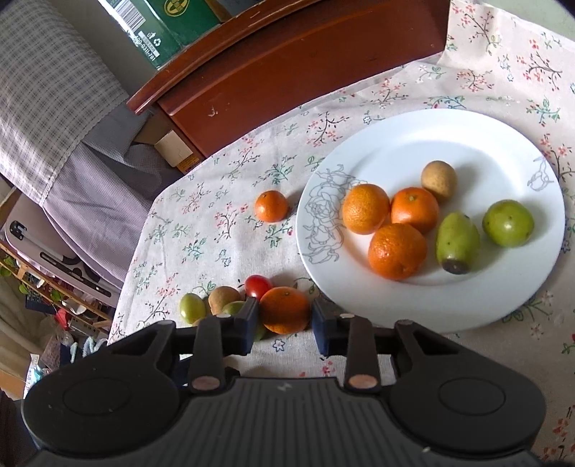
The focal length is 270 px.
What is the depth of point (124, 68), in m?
0.548
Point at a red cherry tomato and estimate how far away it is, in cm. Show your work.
Pixel: (256, 286)
Edges: (246, 295), (265, 277)
Size in the image = √((265 - 246)² + (295 - 277)²) = 26 px
Actual size ≈ 1.9 cm
Distance from the camera = focal length × actual size / size in the image = 270 × 1.9 / 26 = 19.7 cm
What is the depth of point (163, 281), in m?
0.290
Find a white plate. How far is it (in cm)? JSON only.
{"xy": [496, 162], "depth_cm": 14.9}
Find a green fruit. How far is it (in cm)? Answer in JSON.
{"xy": [458, 242], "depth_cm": 11.8}
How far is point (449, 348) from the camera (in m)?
0.066
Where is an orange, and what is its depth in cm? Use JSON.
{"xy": [398, 247], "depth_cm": 13.3}
